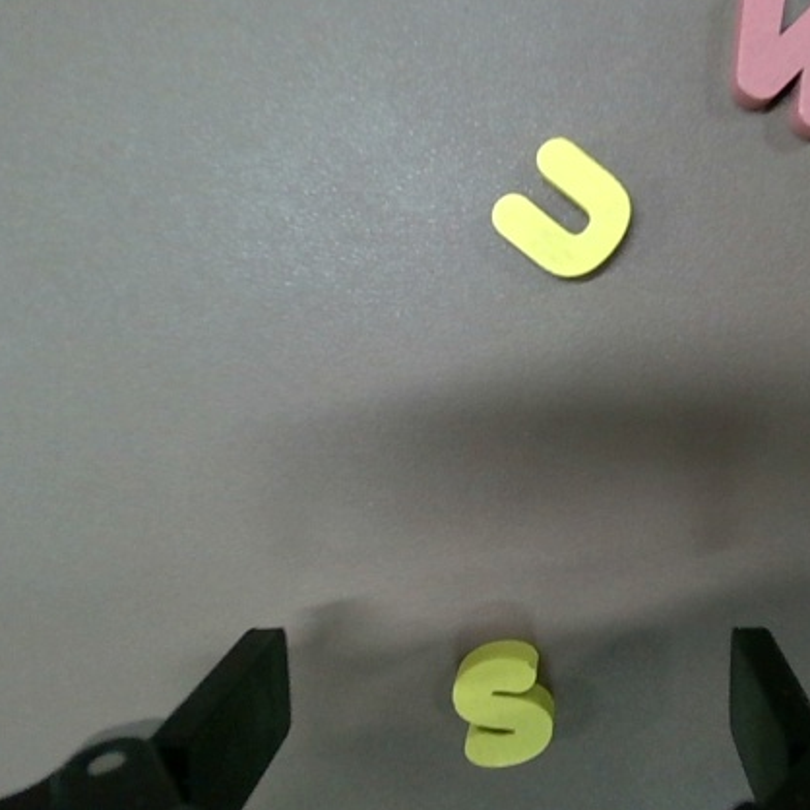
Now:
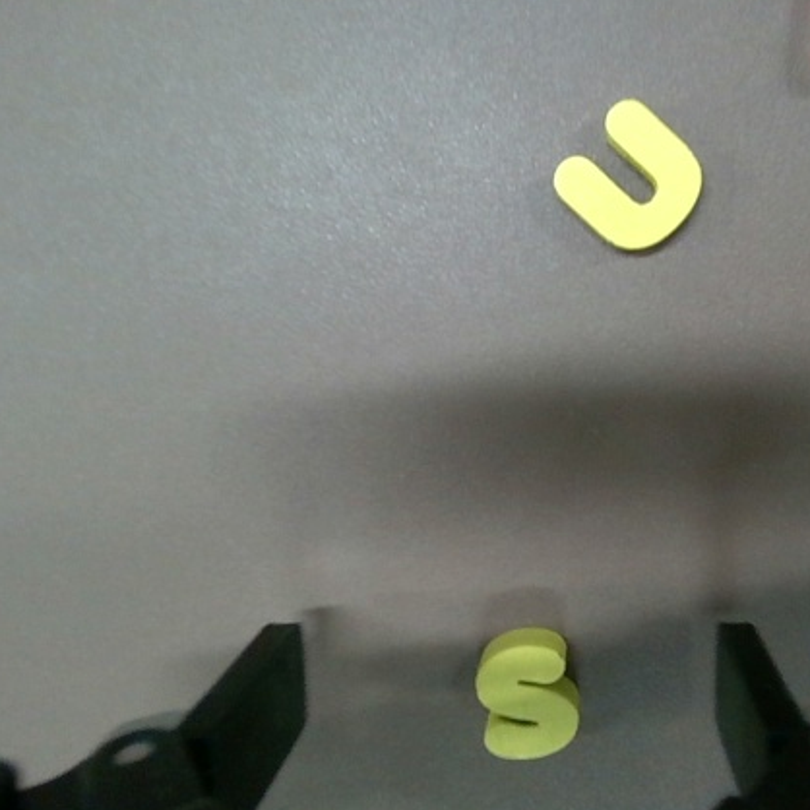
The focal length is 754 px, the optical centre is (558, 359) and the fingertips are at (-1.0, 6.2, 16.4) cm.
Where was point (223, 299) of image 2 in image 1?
[192, 348]
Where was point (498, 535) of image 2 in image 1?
[467, 553]
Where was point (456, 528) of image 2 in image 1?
[426, 548]
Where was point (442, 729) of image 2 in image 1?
[424, 738]
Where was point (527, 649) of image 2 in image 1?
[499, 660]
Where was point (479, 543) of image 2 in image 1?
[449, 562]
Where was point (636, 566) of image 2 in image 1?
[601, 575]
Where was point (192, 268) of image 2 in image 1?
[161, 321]
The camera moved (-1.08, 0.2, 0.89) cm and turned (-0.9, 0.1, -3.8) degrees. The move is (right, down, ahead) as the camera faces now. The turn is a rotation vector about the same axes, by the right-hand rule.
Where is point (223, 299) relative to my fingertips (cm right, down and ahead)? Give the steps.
Same point in image 1: (192, 348)
Lens distortion: small
With the camera's turn undone = (192, 348) rotated by (0.9, -0.1, 3.8) degrees = (192, 312)
Shift in x = 192 - 223 = -31 px
Pixels from centre = 192 - 558 = -366 px
Depth = (focal length × move right - pixels from centre × move ahead) / shift = (754 × (-1.08) - (-366) × 0.89) / (-31) = (-814.32 - (-325.74)) / (-31) = -488.58 / (-31) = 15.8 cm
Right of the camera = (x - centre x) × depth / focal length = (223 - 558) × 15.8 / 754 = -7.0 cm
Down from the camera = (y - centre y) × depth / focal length = (299 - 359) × 15.8 / 754 = -1.3 cm
Offset = (right, down, depth) - fingertips = (-7.0, -1.3, 15.8) - (-1.0, 6.2, 16.4) = (-6.0, -7.5, -0.6) cm
Between the fingers? no
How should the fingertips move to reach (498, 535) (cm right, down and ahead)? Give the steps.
Same point in image 1: (467, 553)
Lens distortion: small
With the camera's turn undone = (467, 553) rotated by (0.9, -0.1, 3.8) degrees = (454, 534)
Shift in x = 454 - 498 = -44 px
Pixels from centre = 454 - 558 = -104 px
Depth = (focal length × move right - pixels from centre × move ahead) / shift = (754 × (-1.08) - (-104) × 0.89) / (-44) = (-814.32 - (-92.56)) / (-44) = -721.76 / (-44) = 16.4 cm
Right of the camera = (x - centre x) × depth / focal length = (498 - 558) × 16.4 / 754 = -1.3 cm
Down from the camera = (y - centre y) × depth / focal length = (535 - 359) × 16.4 / 754 = 3.8 cm
Offset = (right, down, depth) - fingertips = (-1.3, 3.8, 16.4) - (-1.0, 6.2, 16.4) = (-0.3, -2.4, 0.0) cm
Between the fingers? no
